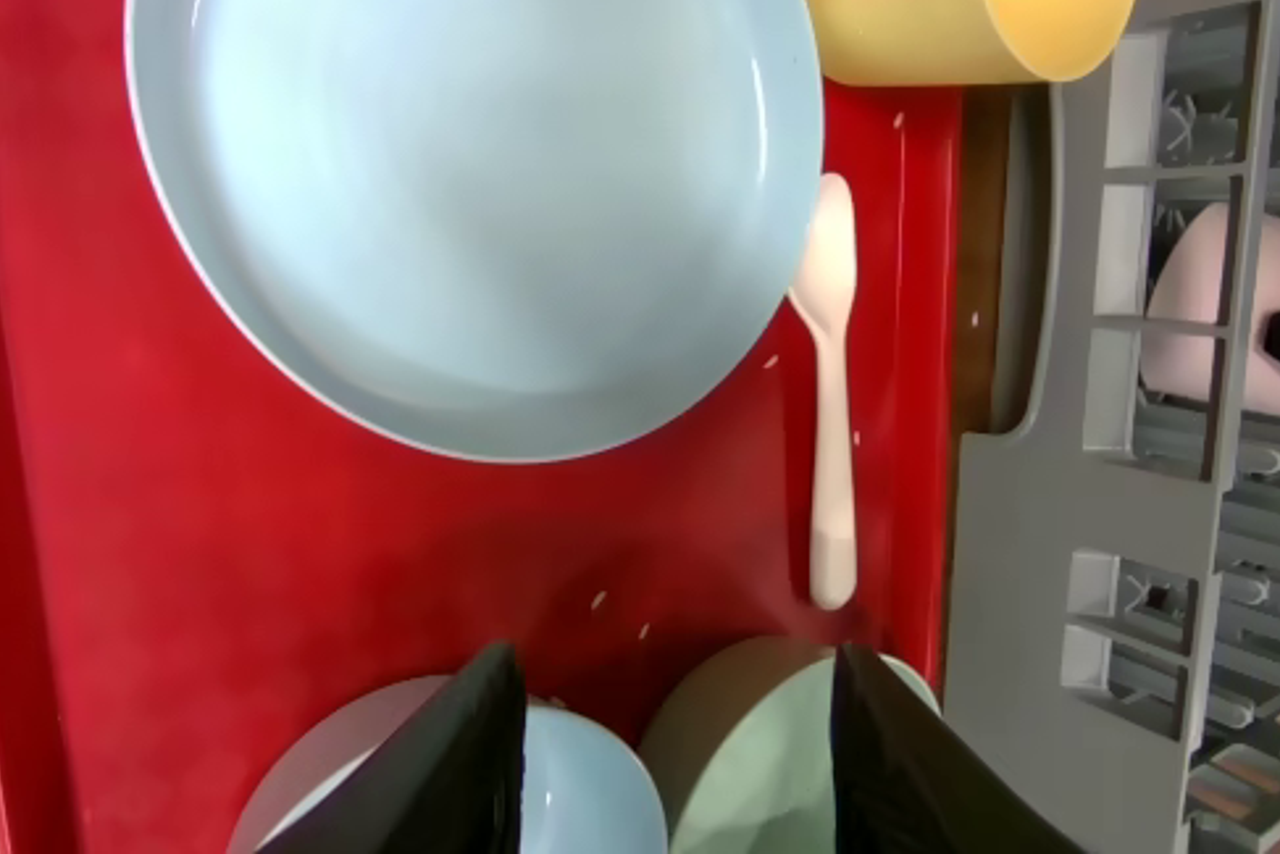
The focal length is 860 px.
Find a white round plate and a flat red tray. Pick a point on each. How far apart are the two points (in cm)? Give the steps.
White round plate: pixel (477, 158), depth ≈ 22.8 cm
Flat red tray: pixel (27, 487), depth ≈ 18.6 cm
Offset across the image ≈ 12.2 cm
Depth offset = 22.8 - 18.6 = 4.2 cm
Distance = √(offset across the image² + depth offset²) = √(12.2² + 4.2²) = 12.9 cm
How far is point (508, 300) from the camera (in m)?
0.239
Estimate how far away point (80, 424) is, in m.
0.190
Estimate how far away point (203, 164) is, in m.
0.191
